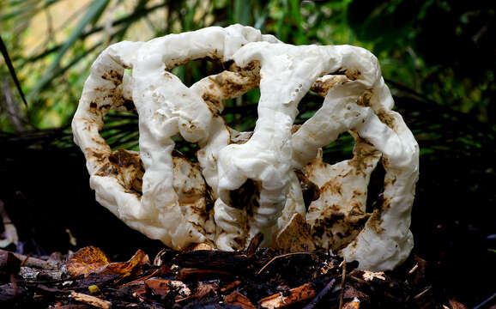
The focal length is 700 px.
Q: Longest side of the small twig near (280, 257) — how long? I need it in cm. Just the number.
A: 2.4
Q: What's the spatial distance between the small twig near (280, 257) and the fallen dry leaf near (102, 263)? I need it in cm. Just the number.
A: 8.4
